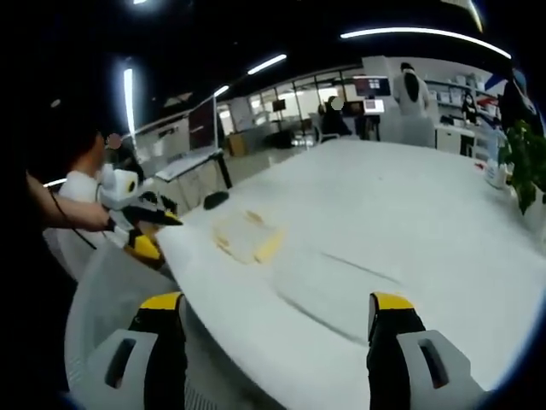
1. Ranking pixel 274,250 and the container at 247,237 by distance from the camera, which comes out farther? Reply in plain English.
Of pixel 274,250 and the container at 247,237, the more distant from the viewpoint is the container at 247,237.
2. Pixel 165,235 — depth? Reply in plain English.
The range from the camera to pixel 165,235 is 0.497m.
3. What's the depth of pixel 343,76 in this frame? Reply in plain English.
From where the picture was taken, pixel 343,76 is about 3.656m away.
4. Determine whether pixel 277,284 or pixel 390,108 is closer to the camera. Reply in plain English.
Measured from the camera, the closer of pixel 277,284 and pixel 390,108 is pixel 277,284.
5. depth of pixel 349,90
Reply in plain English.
Relative to the camera, pixel 349,90 sits at a depth of 3.790m.
